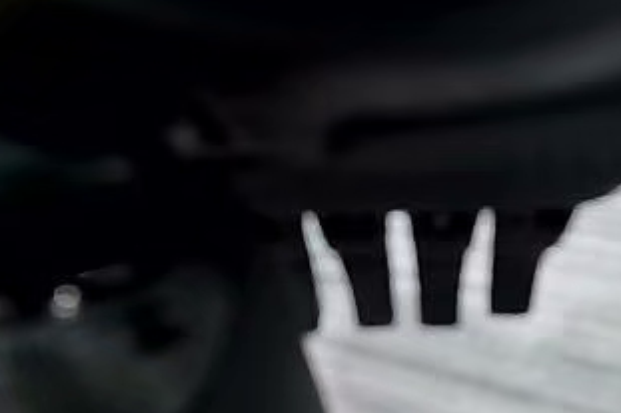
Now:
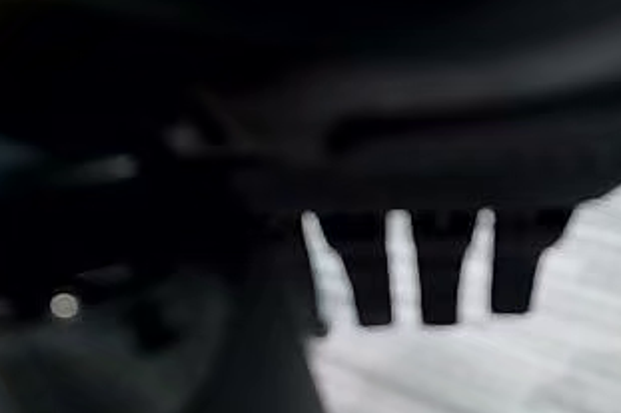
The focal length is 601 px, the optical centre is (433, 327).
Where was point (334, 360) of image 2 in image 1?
[337, 343]
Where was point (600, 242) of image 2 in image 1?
hidden
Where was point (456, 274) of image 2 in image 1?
on the gripper
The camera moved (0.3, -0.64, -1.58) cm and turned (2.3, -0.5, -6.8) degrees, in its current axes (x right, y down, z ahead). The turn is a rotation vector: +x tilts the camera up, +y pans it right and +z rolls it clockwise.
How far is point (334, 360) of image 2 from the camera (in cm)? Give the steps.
Same point in image 1: (337, 343)
Lens distortion: small
With the camera's turn undone = (337, 343) rotated by (-2.3, 0.5, 6.8) degrees = (340, 356)
Disparity in x = 340 - 334 = 6 px, too small to triangulate
Depth ≈ 71.7 cm
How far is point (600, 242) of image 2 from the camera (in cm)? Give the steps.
Same point in image 1: hidden, so can't triangulate
Depth ≈ 64.6 cm
